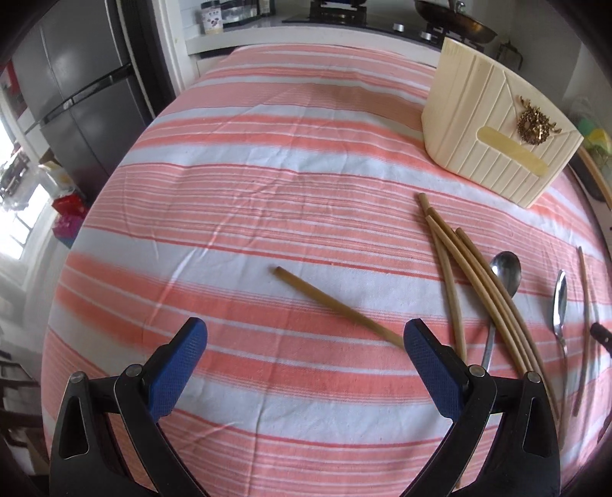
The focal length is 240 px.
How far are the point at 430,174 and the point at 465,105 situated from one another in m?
0.077

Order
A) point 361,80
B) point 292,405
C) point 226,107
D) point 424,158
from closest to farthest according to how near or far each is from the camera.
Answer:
point 292,405 < point 424,158 < point 226,107 < point 361,80

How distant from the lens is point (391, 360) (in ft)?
0.395

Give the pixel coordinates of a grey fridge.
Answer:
(77, 95)

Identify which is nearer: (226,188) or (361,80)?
(226,188)

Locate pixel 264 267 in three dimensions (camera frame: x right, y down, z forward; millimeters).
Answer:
(-25, 9, 147)

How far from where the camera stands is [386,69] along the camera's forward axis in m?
0.331

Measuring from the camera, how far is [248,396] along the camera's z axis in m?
0.110

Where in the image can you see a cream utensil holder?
(493, 126)

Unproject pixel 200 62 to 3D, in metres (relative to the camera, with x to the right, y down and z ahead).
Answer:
(-0.293, -0.539, 0.458)

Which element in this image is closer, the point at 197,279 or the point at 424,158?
the point at 197,279

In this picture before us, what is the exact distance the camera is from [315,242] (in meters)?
0.155

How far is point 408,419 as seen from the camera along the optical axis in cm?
10.2

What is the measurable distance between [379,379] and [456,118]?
0.704 feet

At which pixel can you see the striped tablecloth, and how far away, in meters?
(267, 190), 0.175 meters

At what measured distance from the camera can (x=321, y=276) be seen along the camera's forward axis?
0.145 meters

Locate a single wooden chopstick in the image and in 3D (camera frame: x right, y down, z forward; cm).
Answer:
(332, 306), at (1.7, 3.1, 13.6)

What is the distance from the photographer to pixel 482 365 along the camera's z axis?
0.373 ft

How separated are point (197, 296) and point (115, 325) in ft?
0.237

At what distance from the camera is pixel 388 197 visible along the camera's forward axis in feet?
0.573
